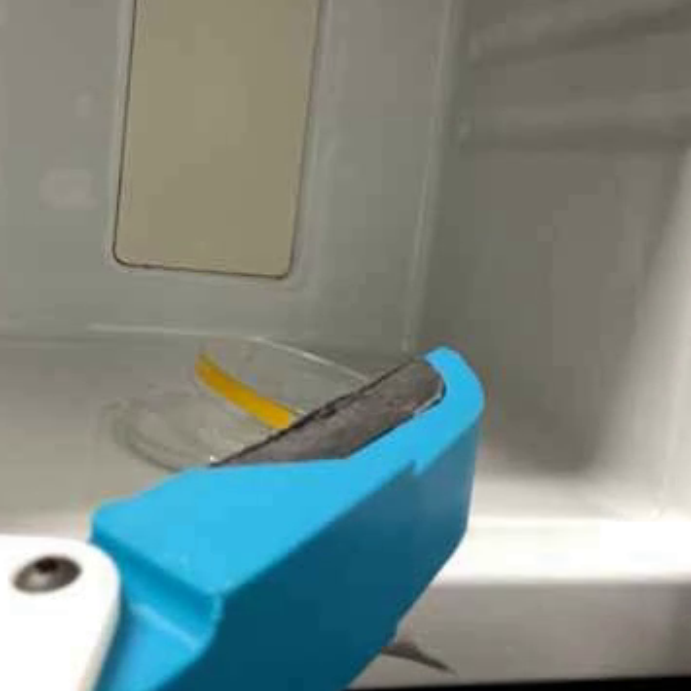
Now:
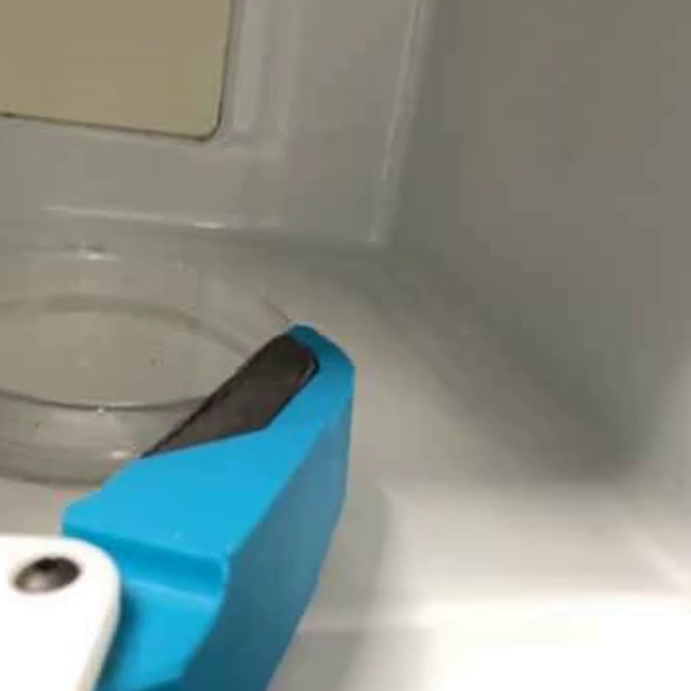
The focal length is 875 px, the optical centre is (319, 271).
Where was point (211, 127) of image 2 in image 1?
[286, 270]
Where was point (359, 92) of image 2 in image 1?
[391, 237]
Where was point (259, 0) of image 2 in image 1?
[320, 179]
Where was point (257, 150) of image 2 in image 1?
[321, 282]
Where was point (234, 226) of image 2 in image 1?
[305, 337]
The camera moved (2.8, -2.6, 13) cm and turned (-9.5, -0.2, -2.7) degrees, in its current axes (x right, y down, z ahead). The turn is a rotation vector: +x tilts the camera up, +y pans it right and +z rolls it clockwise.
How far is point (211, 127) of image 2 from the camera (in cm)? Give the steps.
Same point in image 1: (286, 270)
Lens distortion: small
Corrected for the turn = (286, 270) rotated by (9.5, 0.2, 2.7) degrees = (292, 122)
Parallax in x = 292 - 211 = 81 px
Pixels from centre = 292 - 319 = -27 px
Depth = (focal length * move right - pixels from centre * move ahead) / parallax = (875 * 2.8 - (-27) * 13) / 81 = (2450 - (-351)) / 81 = 2801 / 81 = 34.6 cm
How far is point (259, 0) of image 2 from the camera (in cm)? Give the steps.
Same point in image 1: (320, 179)
Lens distortion: small
Corrected for the turn = (320, 179) rotated by (9.5, 0.2, 2.7) degrees = (331, 29)
Parallax in x = 331 - 259 = 72 px
Pixels from centre = 331 - 319 = 12 px
Depth = (focal length * move right - pixels from centre * move ahead) / parallax = (875 * 2.8 - 12 * 13) / 72 = (2450 - 156) / 72 = 2294 / 72 = 31.9 cm
